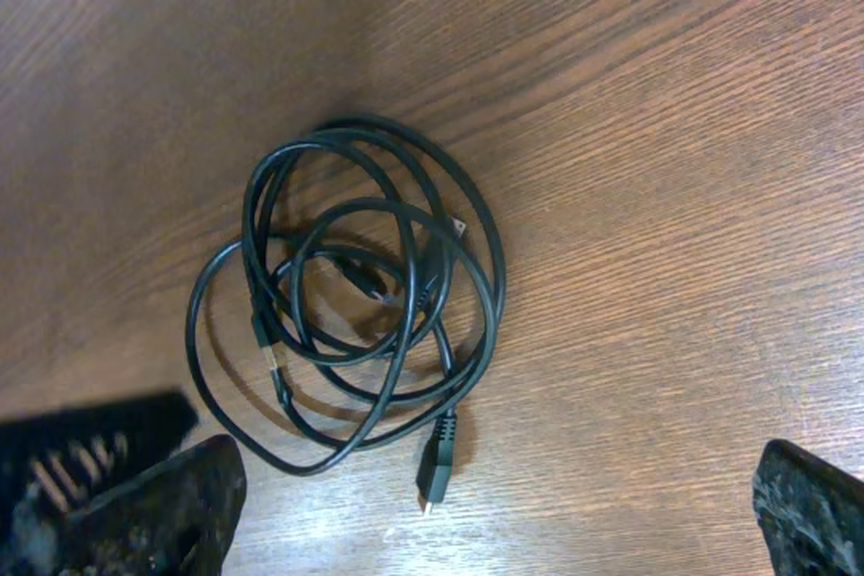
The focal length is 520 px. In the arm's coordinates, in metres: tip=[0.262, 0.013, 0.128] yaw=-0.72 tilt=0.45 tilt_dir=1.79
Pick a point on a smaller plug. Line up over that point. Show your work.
Smaller plug: at (436, 461)
Spot straight below the gripper: (618, 317)
Offset right in the picture: about -0.086 m
Offset up in the picture: about -0.081 m
Picture right, in the arm's axes = (cos(yaw), sin(yaw)) = (cos(-0.72), sin(-0.72)) = (0.752, -0.659)
Picture up, in the arm's axes = (-sin(yaw), cos(yaw)) = (0.659, 0.752)
Move = offset right * picture right + offset up * picture up = -0.086 * (0.752, -0.659) + (-0.081) * (0.659, 0.752) = (-0.118, -0.004) m
Target = tip + move = (0.262, 0.013) + (-0.118, -0.004) = (0.144, 0.009) m
Length of the move = sqrt((-0.118)^2 + (-0.004)^2) = 0.118 m
Lined up before moving (within 0.02 m)? 0.118 >= 0.02, so no
